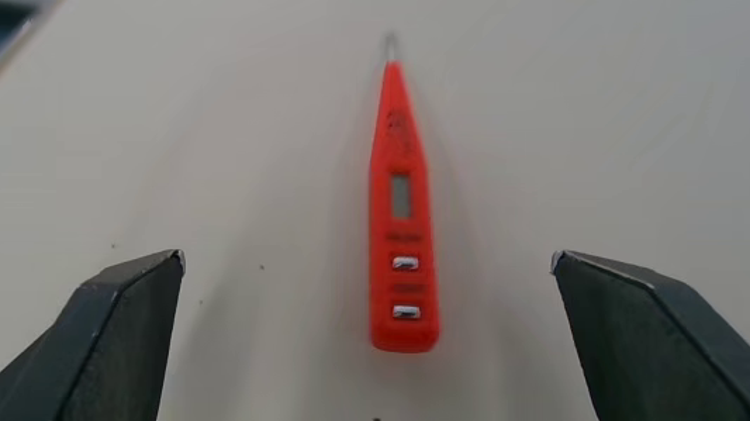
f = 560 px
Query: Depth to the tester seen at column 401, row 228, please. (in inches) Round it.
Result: Approx. 6 inches.
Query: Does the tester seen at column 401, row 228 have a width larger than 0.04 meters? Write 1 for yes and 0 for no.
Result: 0
